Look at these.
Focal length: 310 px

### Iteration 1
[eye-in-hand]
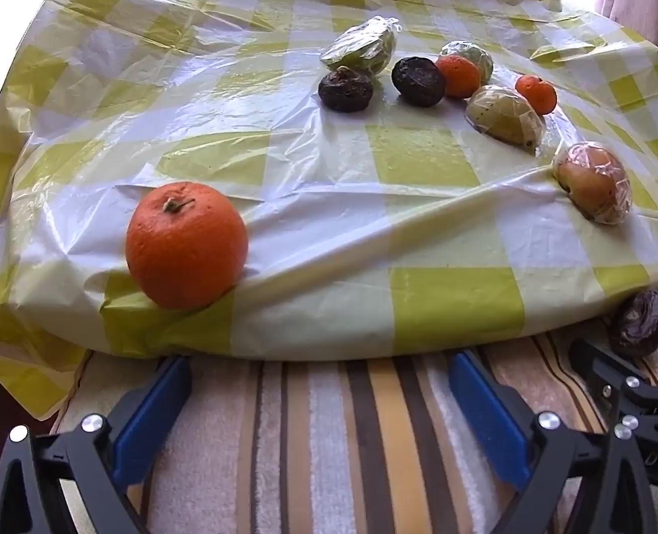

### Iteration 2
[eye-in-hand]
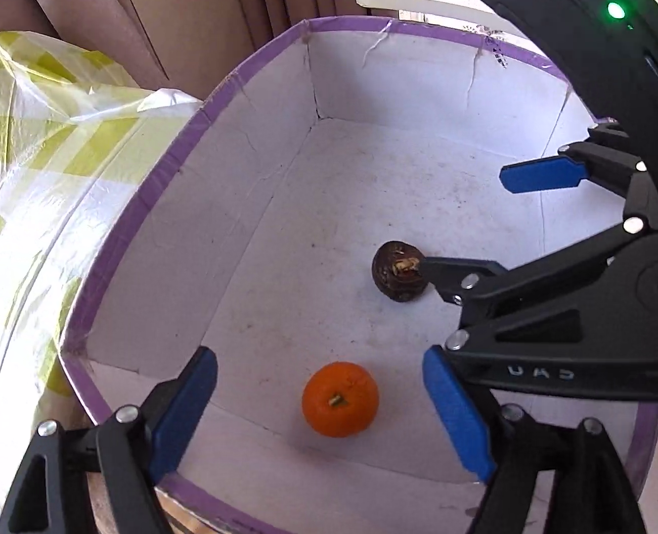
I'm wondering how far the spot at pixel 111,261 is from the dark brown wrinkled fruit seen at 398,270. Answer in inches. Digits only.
6.7
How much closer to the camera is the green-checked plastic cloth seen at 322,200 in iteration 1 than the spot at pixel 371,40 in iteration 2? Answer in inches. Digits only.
3.5
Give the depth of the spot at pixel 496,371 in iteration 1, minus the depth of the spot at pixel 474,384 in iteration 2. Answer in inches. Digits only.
0.9
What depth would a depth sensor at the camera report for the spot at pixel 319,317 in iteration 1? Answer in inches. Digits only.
4.2
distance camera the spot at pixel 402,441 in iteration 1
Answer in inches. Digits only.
3.4
